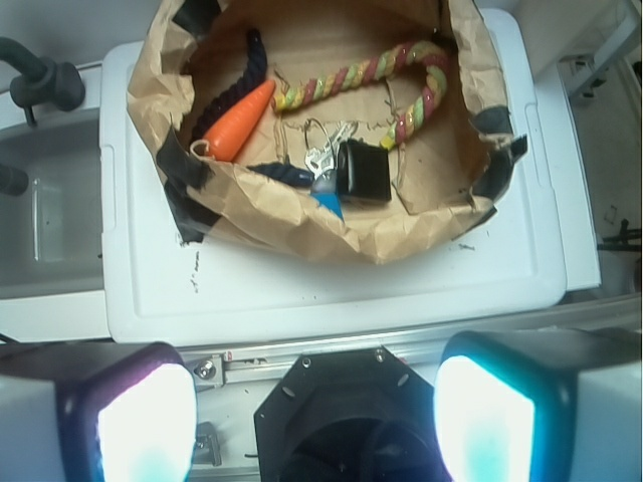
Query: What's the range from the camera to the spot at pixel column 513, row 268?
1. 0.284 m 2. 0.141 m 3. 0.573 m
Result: 1.
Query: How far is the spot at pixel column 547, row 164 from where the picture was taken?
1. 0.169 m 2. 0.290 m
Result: 2.
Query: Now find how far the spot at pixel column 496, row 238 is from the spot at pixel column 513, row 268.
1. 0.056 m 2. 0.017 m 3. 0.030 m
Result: 3.
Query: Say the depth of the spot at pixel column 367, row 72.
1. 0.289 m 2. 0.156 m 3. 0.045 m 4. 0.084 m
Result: 1.
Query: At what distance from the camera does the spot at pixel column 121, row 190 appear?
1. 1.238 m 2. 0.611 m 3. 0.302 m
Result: 3.
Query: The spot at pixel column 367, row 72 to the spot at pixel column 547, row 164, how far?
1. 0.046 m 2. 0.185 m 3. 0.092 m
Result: 2.
